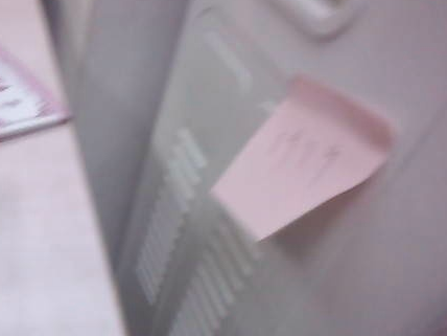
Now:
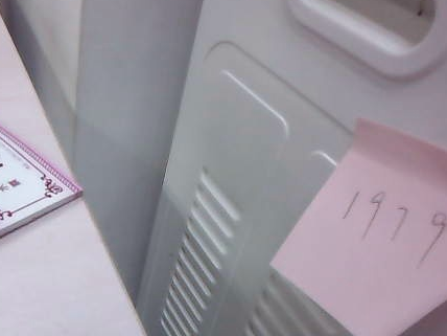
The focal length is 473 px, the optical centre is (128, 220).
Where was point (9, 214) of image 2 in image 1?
[6, 124]
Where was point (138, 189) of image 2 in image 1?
[131, 145]
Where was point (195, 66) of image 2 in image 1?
[186, 32]
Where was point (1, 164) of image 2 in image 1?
[7, 88]
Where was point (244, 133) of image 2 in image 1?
[215, 90]
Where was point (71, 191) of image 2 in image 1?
[58, 115]
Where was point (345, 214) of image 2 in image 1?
[271, 150]
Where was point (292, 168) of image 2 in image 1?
[246, 119]
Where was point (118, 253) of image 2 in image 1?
[108, 204]
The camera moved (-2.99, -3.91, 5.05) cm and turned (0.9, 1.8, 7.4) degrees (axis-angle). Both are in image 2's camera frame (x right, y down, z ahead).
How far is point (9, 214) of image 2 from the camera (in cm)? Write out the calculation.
In image 1: (6, 124)
Lens distortion: small
Without the rotation = (6, 124) rotated by (-0.9, -1.8, -7.4) degrees = (-21, 148)
Shift in y = 148 − 214 = -66 px
Pixels from centre = 148 − 220 = -72 px
Depth = (focal length × move down − pixels from centre × move ahead) / shift = (473 × (-3.91) − (-72) × 5.05) / (-66) = (-1849.43 − (-363.6)) / (-66) = -1485.83 / (-66) = 22.5 cm
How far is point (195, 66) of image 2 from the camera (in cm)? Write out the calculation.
In image 1: (186, 32)
Lens distortion: small
Without the rotation = (186, 32) rotated by (-0.9, -1.8, -7.4) degrees = (147, 36)
Shift in x = 147 − 195 = -48 px
Pixels from centre = 147 − 128 = 19 px
Depth = (focal length × move right − pixels from centre × move ahead) / shift = (473 × (-2.99) − 19 × 5.05) / (-48) = (-1414.27 − 95.95) / (-48) = -1510.22 / (-48) = 31.5 cm
